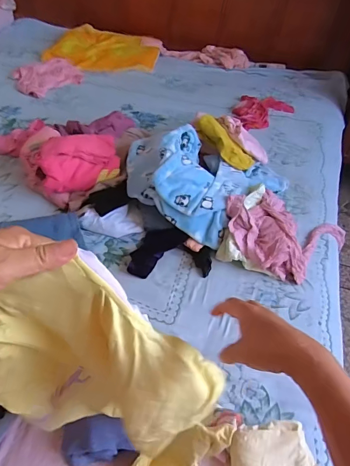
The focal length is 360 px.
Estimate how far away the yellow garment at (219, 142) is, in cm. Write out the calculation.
Edges: (197, 116), (245, 170)
True size ≈ 26.9 cm
Apparent size = √((245 − 197)² + (170 − 116)²) = 72 px
Depth = focal length × true size / apparent size = 360 × 26.9 / 72 = 134.5 cm
